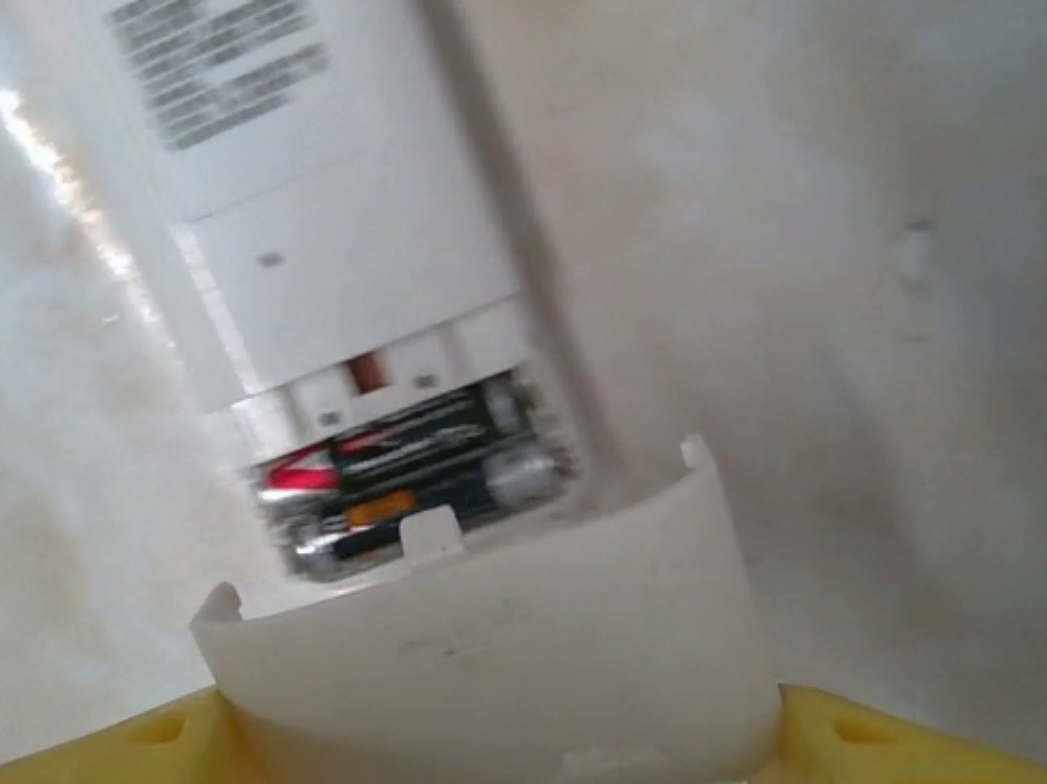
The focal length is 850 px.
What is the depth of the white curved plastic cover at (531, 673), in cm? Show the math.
Physical span ≈ 5.3 cm
Edge pixels: (259, 745), (757, 615)
Span in pixels = √((757 - 259)² + (745 - 615)²) = 515 px
Depth = focal length · physical span / span in pixels = 850 · 5.3 / 515 = 8.7 cm
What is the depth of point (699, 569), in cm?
8.5
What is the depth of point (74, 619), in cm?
15.0
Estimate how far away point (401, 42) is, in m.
0.12
